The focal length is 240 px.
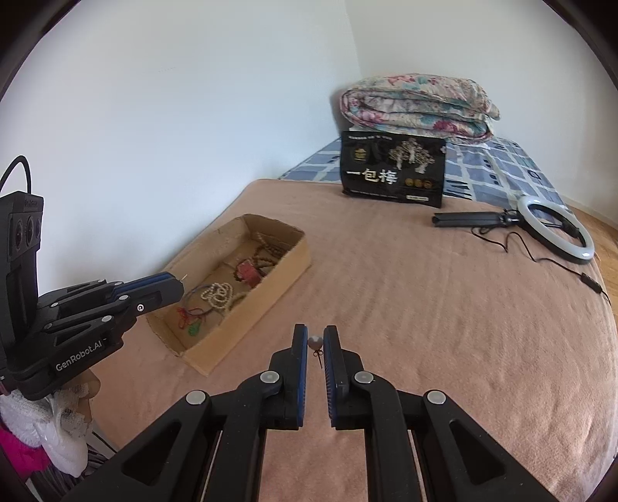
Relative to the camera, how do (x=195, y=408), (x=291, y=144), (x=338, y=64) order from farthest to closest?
(x=338, y=64) > (x=291, y=144) > (x=195, y=408)

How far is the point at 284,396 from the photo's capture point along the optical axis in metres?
0.073

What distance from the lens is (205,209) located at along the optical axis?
56.3 centimetres

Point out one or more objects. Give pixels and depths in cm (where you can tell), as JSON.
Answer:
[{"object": "red cord", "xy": [185, 313]}, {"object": "box", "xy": [286, 267], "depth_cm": 33.6}]

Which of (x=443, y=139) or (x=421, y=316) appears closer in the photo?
(x=421, y=316)

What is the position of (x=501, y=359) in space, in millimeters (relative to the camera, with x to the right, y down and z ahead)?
(237, 113, 207)

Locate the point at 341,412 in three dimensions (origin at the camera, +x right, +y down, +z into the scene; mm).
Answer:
(10, 47, 67)

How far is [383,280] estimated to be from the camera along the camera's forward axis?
34.1cm

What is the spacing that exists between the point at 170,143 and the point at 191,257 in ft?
0.951

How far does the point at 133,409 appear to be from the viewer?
0.242m

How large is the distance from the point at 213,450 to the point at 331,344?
0.223 ft

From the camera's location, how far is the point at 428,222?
1.381 ft

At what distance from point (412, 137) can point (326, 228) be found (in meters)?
0.268

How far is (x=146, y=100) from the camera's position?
12.61 inches

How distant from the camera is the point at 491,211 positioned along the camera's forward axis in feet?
1.230

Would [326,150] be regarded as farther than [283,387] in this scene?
Yes

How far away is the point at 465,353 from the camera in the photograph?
23.1cm

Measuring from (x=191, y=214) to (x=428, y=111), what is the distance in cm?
101.5
